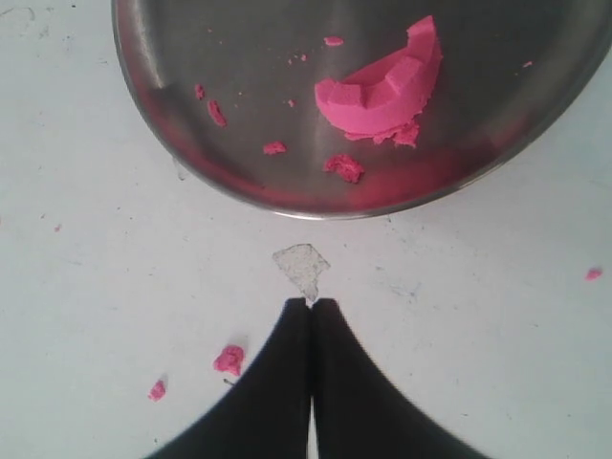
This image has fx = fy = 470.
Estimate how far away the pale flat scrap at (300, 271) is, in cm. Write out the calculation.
Real size ≈ 2.2 cm
Opposite edges: (290, 281), (321, 254)
Size in the image = √((321 - 290)² + (281 - 254)²) = 41 px
Distance = focal length · real size / size in the image = 470 · 2.2 / 41 = 25.2 cm
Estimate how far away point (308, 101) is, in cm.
24.2
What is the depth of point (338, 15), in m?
0.238
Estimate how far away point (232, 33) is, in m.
0.259
